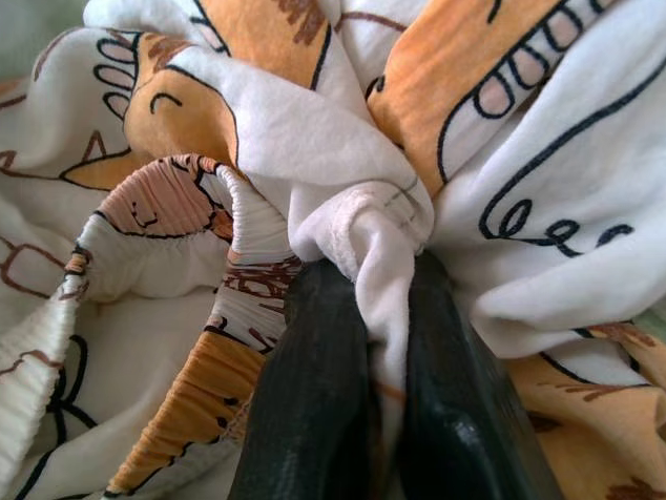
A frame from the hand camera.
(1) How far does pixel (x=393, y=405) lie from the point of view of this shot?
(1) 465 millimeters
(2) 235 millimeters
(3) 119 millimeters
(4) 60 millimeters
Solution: (4) 60 millimeters
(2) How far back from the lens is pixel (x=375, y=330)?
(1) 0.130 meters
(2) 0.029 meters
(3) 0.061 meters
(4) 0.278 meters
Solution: (3) 0.061 meters
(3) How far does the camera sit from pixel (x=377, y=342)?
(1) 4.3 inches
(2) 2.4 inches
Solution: (2) 2.4 inches
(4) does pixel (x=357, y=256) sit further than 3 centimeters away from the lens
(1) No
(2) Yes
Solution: (2) Yes
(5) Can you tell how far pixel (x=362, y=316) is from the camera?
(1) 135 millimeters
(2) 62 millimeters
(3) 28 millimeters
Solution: (2) 62 millimeters
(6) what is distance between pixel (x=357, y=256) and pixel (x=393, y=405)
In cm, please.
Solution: 2.3 centimeters
